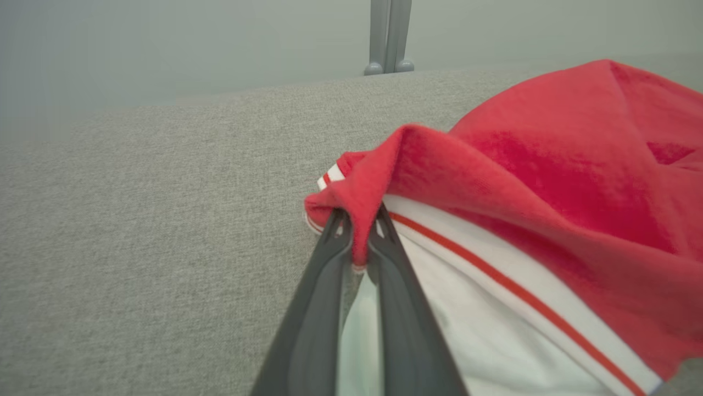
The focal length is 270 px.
Prompt: The point at (x=490, y=129) vs the point at (x=314, y=99), which is nearer the lens? Use a full sentence.
Response: Of the point at (x=490, y=129) and the point at (x=314, y=99), the camera is closer to the point at (x=490, y=129).

Prompt: From where the camera sits, does the point at (x=169, y=44) lie nearer than the point at (x=91, y=236)? (yes/no)
Response: No

Prompt: Depth estimate for the point at (x=271, y=253), please. [cm] Use a full sentence.
Response: The point at (x=271, y=253) appears at a camera distance of 13.5 centimetres.

Prompt: What distance separates the point at (x=314, y=99) from the point at (x=169, y=44) in cm? Use a full sentence.
Response: In the real scene, the point at (x=314, y=99) and the point at (x=169, y=44) are separated by 39.6 centimetres, point to point.

